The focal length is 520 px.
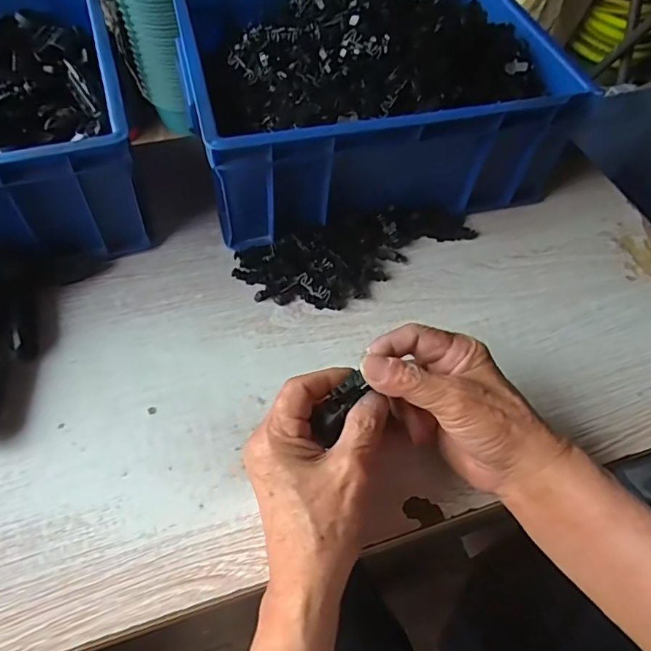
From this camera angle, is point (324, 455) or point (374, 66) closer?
point (324, 455)

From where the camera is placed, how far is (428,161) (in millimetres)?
455

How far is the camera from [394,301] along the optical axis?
0.468m

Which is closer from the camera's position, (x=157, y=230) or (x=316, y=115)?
(x=316, y=115)

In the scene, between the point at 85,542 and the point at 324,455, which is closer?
the point at 324,455

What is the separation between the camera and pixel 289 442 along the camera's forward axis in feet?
1.006

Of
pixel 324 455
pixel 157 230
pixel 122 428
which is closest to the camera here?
pixel 324 455

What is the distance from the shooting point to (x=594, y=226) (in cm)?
53.1

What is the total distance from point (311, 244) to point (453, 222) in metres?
0.140

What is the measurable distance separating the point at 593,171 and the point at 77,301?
550 millimetres

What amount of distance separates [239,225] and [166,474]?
22.2cm

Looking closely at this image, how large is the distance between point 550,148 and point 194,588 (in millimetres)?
471

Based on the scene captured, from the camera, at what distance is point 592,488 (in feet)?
1.015

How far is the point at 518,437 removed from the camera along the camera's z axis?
0.320 m

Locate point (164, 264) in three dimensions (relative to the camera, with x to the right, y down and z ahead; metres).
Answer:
(-0.149, -0.056, 0.475)

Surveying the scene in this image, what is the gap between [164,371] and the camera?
415 millimetres

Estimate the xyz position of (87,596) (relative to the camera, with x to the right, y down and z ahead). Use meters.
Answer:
(-0.148, 0.168, 0.325)

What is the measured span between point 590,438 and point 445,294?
16.2 cm

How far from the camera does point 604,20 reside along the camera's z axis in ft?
4.974

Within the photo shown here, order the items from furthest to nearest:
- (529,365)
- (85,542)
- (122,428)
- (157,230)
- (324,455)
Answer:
(157,230)
(529,365)
(122,428)
(85,542)
(324,455)

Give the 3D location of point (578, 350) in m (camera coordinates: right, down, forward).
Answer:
(0.215, 0.021, 0.451)

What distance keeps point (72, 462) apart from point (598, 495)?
0.342 meters

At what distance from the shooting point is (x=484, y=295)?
469mm
